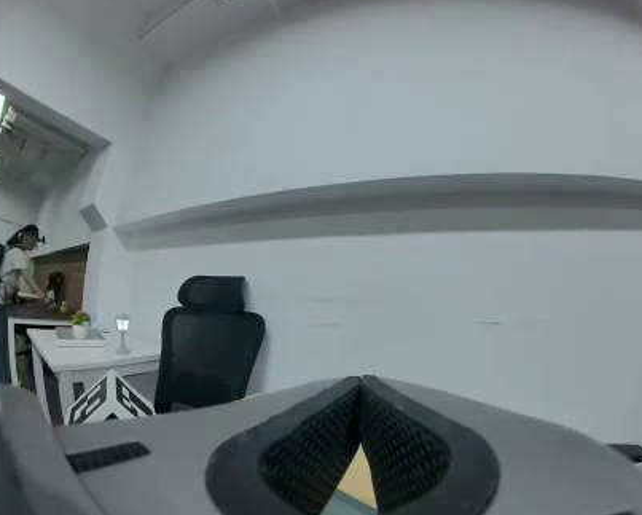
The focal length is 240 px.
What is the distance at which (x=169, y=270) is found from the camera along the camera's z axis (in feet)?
4.503

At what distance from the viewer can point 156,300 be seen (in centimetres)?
138.5

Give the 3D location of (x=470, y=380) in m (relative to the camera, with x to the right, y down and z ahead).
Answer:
(0.515, 0.441, 0.689)

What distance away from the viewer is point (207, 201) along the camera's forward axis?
1.119 meters

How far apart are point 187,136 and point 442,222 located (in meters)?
1.534

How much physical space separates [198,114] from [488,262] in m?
1.803

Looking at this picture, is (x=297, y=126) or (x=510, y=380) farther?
(x=297, y=126)

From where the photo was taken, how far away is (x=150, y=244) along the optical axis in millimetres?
1511

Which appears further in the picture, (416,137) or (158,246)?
(158,246)

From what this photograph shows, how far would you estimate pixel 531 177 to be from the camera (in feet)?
2.010

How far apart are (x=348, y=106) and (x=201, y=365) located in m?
1.271

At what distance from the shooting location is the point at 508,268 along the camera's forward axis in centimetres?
70.1

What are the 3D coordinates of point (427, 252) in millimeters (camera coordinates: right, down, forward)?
(393, -18, 831)

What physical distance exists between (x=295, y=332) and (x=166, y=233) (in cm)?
110.4

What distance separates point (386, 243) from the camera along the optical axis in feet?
2.947

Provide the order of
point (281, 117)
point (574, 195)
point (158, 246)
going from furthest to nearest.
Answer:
point (158, 246), point (281, 117), point (574, 195)

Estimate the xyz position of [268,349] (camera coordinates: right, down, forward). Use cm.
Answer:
(-23.6, 40.0, 101.8)

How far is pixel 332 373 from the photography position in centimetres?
89.2

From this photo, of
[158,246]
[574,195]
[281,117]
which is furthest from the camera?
[158,246]

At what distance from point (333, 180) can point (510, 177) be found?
63.5 cm

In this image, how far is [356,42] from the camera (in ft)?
3.302

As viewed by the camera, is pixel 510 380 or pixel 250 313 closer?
pixel 510 380

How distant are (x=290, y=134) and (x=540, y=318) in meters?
1.244
